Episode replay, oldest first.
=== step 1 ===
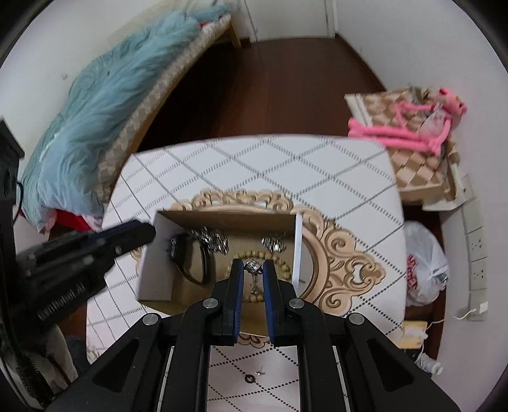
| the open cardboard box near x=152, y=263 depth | 216 mm. |
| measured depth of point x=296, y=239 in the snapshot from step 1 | 172 mm. |
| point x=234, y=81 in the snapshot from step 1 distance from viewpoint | 1167 mm. |
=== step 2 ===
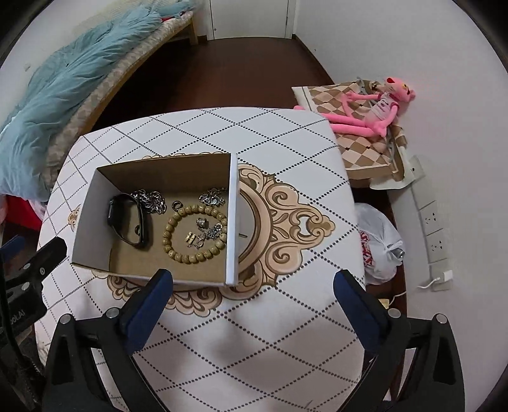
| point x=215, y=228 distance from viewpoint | 218 mm. |
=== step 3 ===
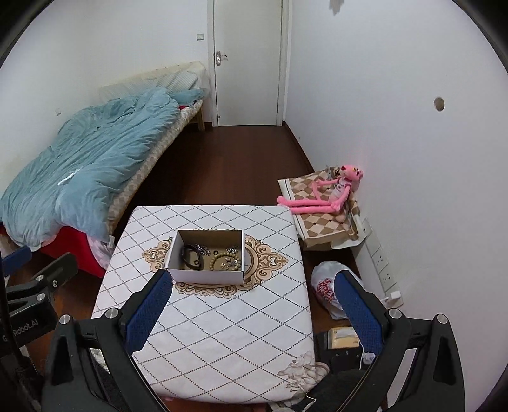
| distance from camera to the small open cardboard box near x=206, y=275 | 412 mm. |
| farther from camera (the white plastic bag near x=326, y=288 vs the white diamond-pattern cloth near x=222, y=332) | The white plastic bag. |
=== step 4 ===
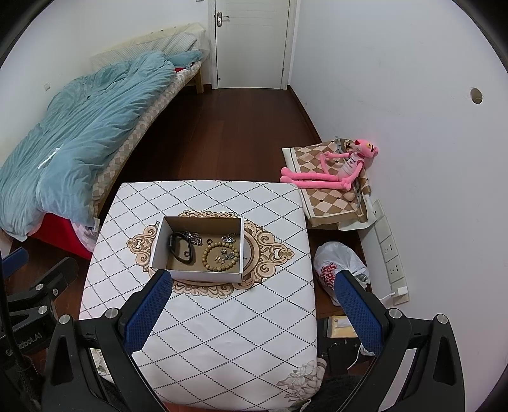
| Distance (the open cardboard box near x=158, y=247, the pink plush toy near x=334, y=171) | 841 mm. |
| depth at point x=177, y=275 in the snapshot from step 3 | 418 mm. |
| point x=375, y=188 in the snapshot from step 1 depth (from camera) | 238 mm. |
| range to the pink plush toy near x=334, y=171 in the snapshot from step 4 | 891 mm. |
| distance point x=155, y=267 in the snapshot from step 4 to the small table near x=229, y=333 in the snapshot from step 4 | 193 mm. |
